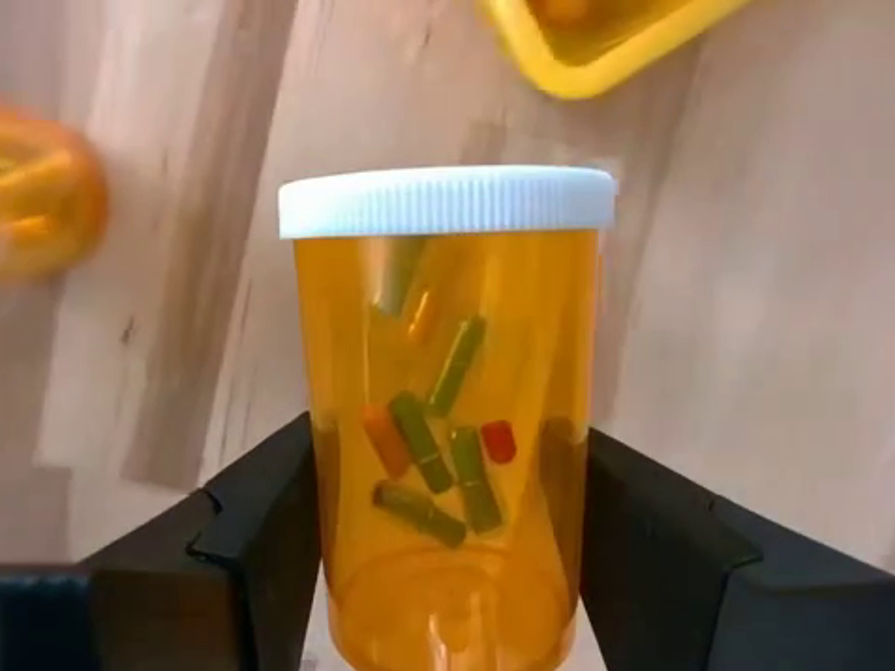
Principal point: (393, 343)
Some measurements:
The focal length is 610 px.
### In the camera's frame, with x right, y down, z forward, what is the (x, y, z) position of the pill bottle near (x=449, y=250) in inches?
(0.3, -0.4, 2.9)

